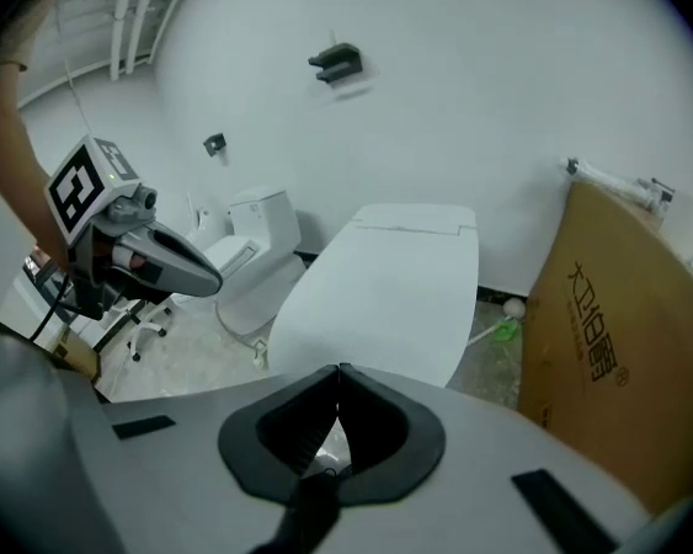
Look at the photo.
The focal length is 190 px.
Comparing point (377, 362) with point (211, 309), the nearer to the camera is point (377, 362).
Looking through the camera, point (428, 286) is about 14in away.
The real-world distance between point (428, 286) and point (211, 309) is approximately 35in.
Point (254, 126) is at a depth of 33in.
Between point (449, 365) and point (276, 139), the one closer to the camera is point (449, 365).
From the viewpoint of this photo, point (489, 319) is 30in away.
